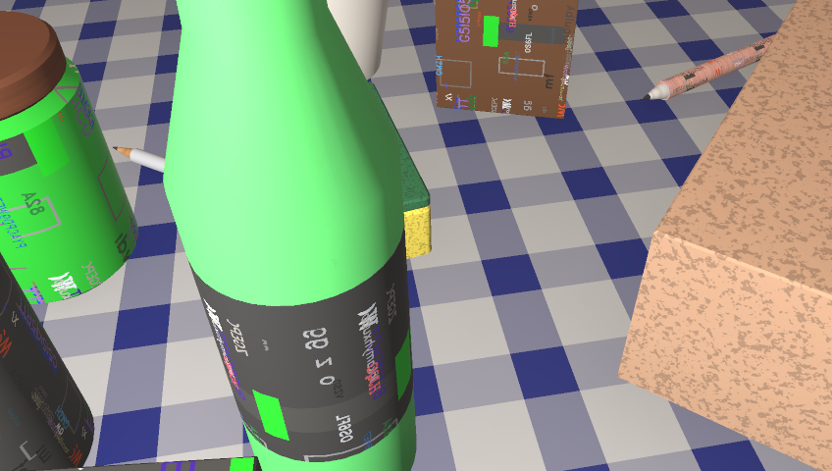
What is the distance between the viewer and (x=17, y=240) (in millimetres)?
316

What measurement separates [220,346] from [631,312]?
7.39 inches

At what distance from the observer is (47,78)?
293 millimetres

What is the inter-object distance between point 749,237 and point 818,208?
30 mm

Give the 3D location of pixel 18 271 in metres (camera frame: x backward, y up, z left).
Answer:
(-0.327, -0.015, 0.168)

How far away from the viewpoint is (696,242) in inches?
9.83

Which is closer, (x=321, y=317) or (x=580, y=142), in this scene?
(x=321, y=317)

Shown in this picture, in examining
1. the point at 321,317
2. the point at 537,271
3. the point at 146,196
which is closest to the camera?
the point at 321,317

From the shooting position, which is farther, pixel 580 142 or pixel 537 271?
pixel 580 142

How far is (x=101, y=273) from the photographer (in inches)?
13.67

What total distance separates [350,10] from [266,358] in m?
0.267

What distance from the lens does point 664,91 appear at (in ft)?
1.448

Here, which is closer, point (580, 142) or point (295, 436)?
point (295, 436)

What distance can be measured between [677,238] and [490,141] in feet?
0.614

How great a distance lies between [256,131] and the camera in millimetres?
165

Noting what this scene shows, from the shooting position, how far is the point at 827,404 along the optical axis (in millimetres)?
258

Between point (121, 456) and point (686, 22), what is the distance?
0.429m

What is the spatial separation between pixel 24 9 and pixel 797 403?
0.550 m

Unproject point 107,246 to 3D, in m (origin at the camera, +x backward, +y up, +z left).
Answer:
(-0.344, -0.005, 0.137)

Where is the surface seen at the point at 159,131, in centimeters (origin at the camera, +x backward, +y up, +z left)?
(-44.2, 5.9, 14.7)

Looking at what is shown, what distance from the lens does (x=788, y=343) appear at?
0.825 feet

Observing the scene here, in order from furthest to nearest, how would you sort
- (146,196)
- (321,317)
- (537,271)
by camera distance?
(146,196)
(537,271)
(321,317)

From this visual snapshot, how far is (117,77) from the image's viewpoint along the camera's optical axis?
19.12 inches
